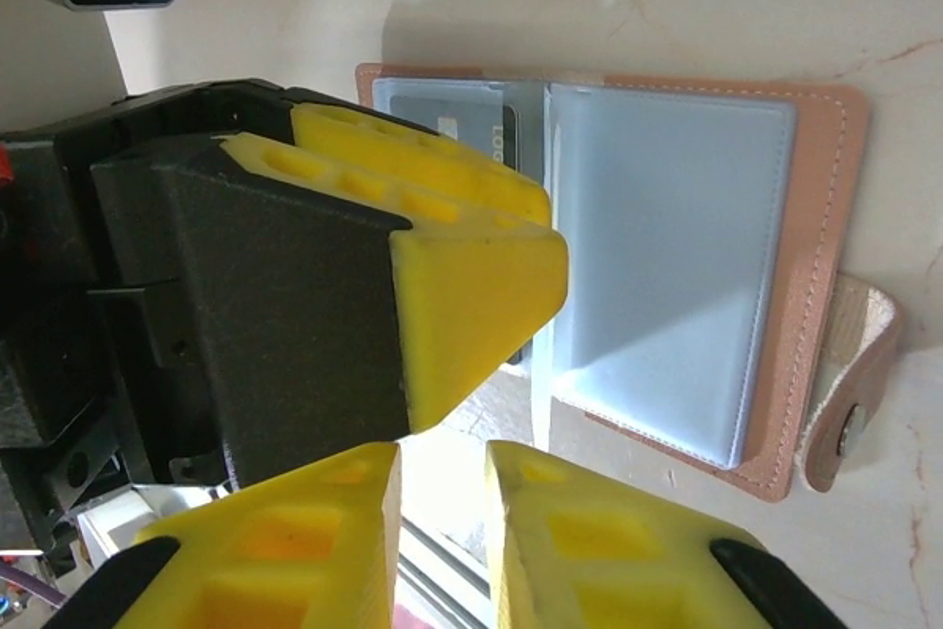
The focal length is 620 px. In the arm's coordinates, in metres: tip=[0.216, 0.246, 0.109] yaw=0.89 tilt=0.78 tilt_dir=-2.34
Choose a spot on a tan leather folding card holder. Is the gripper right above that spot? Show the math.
Tan leather folding card holder: at (825, 188)
Where the gripper would land: (705, 283)
Error right in the image ≈ 0.021 m
Error up in the image ≈ 0.030 m
Image right, in the arm's axes = (cos(yaw), sin(yaw)) = (cos(0.89), sin(0.89)) = (0.629, 0.777)
Image up, in the arm's axes = (-sin(yaw), cos(yaw)) = (-0.777, 0.629)
Move = error right × image right + error up × image up = 0.021 × (0.629, 0.777) + 0.030 × (-0.777, 0.629) = (-0.010, 0.035) m
Goal = tip + move = (0.216, 0.246) + (-0.010, 0.035) = (0.206, 0.281) m
Distance to move = √((-0.010)² + 0.035²) = 0.036 m
Lined up (within 0.02 m)? 0.036 ≥ 0.02, so no
